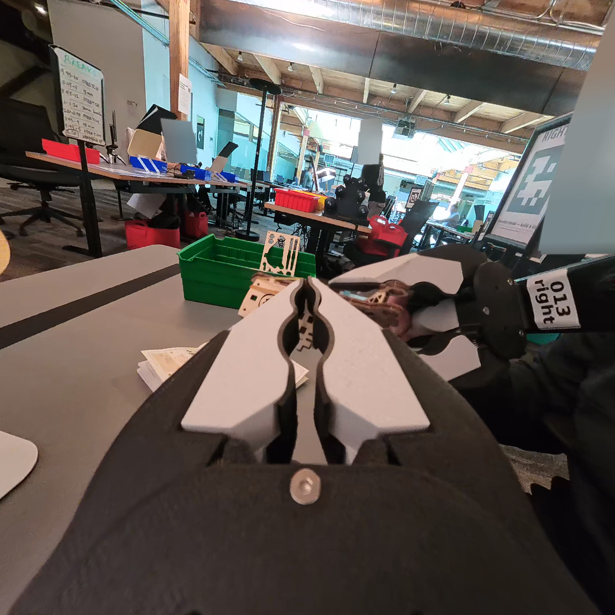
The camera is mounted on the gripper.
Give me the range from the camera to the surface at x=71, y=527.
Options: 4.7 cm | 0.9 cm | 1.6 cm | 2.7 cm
4.7 cm
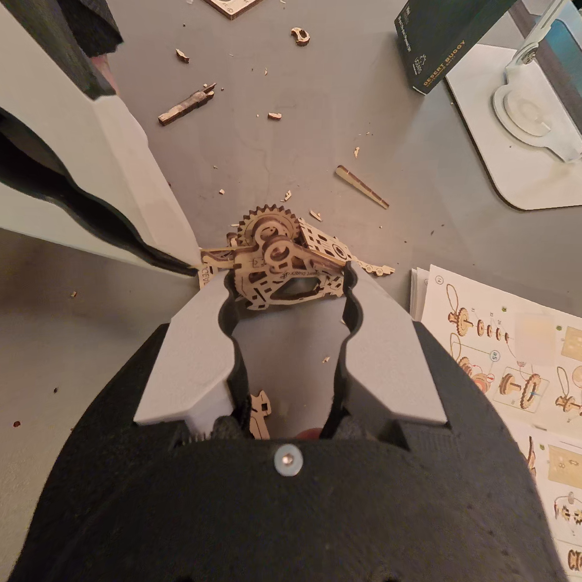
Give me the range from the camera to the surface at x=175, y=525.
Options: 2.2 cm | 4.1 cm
4.1 cm
